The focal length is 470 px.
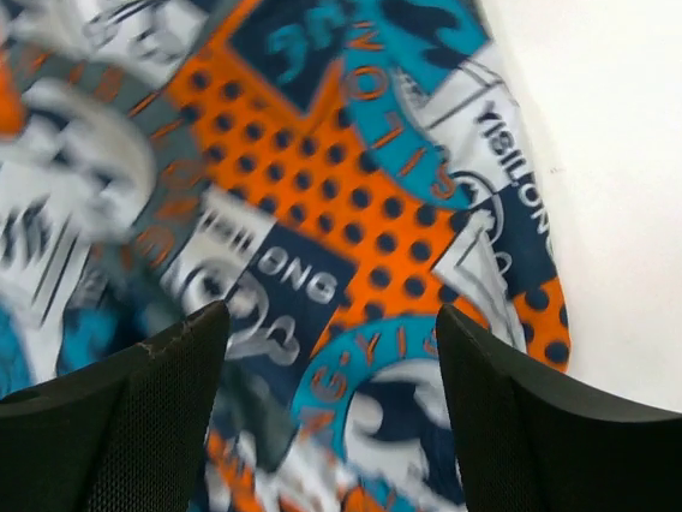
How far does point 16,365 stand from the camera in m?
0.318

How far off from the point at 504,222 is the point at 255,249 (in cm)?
15.0

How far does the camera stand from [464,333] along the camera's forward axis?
0.114 meters

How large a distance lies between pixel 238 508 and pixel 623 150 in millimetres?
335

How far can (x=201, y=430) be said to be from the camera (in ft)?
0.406

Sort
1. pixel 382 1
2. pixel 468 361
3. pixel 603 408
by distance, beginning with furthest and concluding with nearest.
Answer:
pixel 382 1 > pixel 468 361 > pixel 603 408

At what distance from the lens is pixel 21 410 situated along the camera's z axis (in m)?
0.068

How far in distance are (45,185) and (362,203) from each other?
8.16 inches

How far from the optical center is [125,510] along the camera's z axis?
8.2cm

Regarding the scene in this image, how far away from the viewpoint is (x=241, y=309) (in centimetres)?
29.1

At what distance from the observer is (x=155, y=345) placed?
107mm

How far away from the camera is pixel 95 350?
30.0 cm

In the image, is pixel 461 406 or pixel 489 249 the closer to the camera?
pixel 461 406

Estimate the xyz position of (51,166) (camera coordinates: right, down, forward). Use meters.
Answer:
(-0.189, -0.058, 0.307)

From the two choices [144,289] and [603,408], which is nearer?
[603,408]

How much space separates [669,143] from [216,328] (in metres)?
0.296

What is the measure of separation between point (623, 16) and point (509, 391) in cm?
31.1

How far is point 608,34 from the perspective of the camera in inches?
11.45

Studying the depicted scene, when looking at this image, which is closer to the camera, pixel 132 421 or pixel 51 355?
pixel 132 421

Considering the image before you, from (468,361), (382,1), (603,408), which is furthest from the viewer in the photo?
(382,1)

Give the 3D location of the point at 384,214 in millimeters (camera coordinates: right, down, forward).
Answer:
(26, -25, 284)

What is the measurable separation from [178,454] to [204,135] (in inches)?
9.26

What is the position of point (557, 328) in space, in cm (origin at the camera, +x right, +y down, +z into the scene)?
(12.1, 4.1, 26.0)
